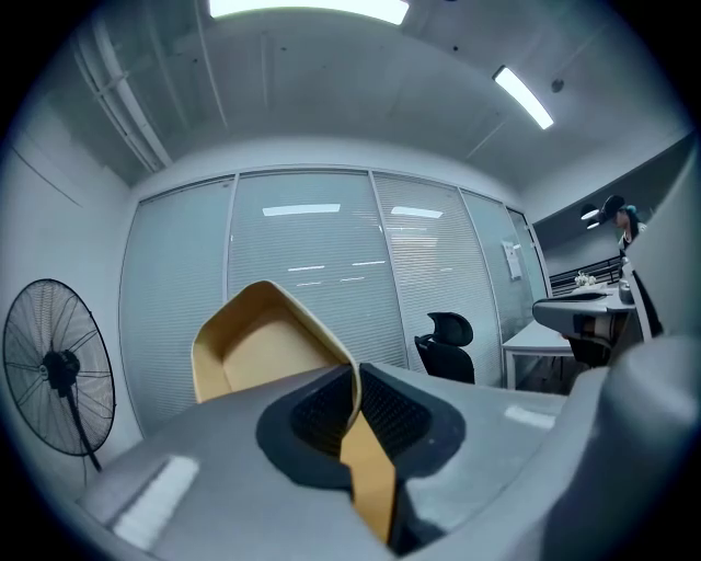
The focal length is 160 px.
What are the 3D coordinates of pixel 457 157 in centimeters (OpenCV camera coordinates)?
(136.2, -164.7, 161.6)

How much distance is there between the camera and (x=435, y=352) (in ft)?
2.239

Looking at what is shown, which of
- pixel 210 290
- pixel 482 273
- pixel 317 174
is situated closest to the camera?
pixel 210 290

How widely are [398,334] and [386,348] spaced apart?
116 millimetres

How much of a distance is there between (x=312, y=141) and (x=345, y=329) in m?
1.552

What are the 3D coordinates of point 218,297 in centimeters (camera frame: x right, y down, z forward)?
(-76.3, 7.6, 79.6)

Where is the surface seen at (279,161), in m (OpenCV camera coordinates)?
(-0.562, -0.958, 1.058)

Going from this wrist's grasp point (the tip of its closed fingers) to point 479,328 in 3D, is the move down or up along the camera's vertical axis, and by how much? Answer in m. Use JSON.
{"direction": "down", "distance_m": 0.305}

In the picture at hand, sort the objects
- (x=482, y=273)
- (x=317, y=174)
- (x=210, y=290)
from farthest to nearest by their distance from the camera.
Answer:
(x=482, y=273) > (x=317, y=174) > (x=210, y=290)

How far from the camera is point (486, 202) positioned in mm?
1564

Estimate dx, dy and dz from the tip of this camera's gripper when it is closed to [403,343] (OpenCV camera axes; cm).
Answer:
(31.3, 31.6, 86.3)

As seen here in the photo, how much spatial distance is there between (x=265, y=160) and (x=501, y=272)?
237.4cm

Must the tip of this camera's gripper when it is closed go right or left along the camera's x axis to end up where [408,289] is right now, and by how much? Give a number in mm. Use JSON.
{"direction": "right", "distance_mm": 358}

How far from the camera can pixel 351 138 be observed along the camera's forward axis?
1.264 meters

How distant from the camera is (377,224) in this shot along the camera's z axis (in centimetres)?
110.8

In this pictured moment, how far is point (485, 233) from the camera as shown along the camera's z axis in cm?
140.2

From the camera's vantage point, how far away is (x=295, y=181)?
1052 mm

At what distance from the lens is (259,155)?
1.034 meters

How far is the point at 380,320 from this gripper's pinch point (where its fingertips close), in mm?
894

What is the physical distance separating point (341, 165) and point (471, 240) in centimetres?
131.3

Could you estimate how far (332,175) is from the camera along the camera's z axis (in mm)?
1126

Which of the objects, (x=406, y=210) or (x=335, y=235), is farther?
(x=406, y=210)

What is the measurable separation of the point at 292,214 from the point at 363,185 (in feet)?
1.913

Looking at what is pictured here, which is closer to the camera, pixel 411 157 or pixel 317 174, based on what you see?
pixel 317 174

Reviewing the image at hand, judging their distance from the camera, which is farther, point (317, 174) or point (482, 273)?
point (482, 273)

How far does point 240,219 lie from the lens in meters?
0.912

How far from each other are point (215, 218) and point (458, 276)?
1.817 meters
